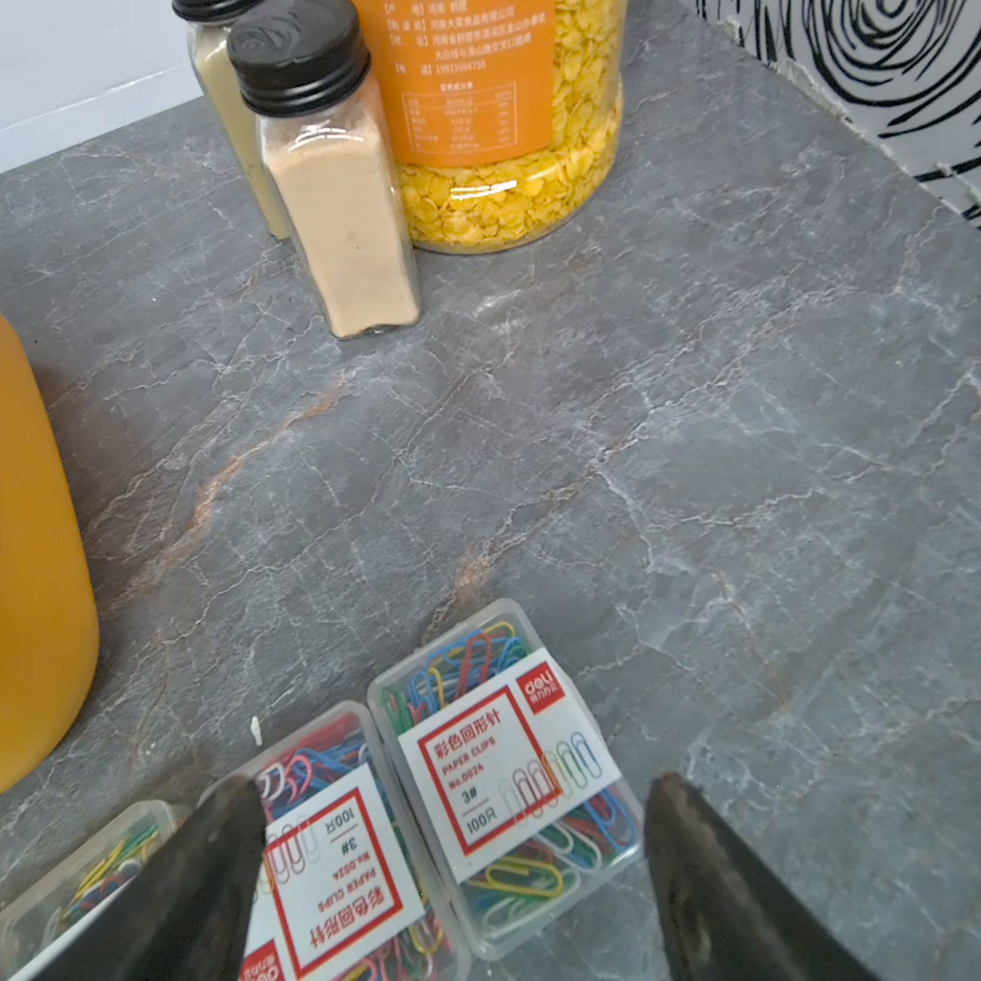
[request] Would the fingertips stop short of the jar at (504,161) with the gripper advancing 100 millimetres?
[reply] Yes.
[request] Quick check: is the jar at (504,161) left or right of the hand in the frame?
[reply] right
